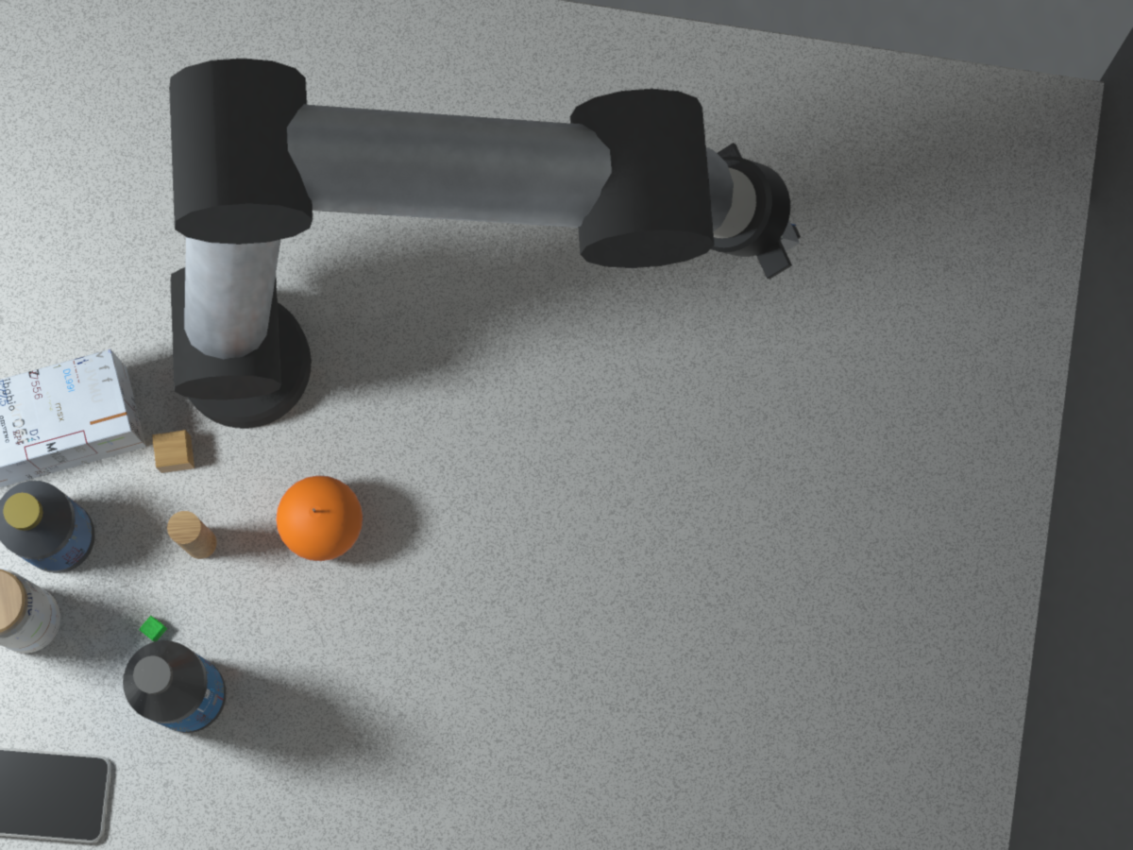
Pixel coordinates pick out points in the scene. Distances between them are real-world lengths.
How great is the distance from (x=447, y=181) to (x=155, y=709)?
0.609m

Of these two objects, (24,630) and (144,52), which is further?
(144,52)

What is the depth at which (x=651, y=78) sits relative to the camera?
7.156 ft

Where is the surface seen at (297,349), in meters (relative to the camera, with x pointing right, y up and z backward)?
(-0.239, 0.067, -2.096)

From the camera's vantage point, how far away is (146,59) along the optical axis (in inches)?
86.21

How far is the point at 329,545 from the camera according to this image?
6.685ft

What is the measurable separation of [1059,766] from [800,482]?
373mm

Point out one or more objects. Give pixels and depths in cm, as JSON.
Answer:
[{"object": "cube", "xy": [153, 628], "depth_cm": 206.5}]

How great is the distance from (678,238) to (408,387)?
1.976ft

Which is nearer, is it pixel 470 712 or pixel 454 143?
pixel 454 143

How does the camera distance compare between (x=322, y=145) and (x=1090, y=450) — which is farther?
(x=1090, y=450)

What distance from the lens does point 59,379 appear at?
2.054 meters

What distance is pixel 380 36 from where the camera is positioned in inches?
86.30

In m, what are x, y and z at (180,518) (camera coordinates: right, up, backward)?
(-0.330, -0.080, -2.012)

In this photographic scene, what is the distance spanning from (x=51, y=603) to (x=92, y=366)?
0.687 ft

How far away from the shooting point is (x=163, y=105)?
2.180m

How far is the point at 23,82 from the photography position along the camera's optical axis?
2.186m

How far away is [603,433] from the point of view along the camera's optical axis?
211.4 centimetres
